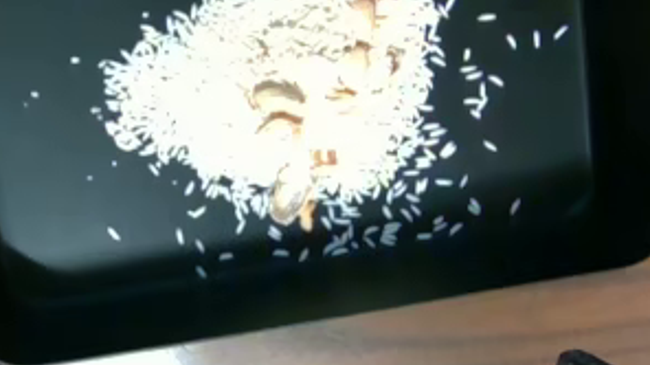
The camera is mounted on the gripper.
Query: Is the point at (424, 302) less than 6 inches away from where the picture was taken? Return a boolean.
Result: false
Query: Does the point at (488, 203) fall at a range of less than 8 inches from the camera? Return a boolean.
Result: false
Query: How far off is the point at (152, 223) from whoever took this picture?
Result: 11.5 inches
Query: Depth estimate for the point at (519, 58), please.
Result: 12.2 inches
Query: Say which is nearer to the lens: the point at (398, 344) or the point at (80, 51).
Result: the point at (80, 51)
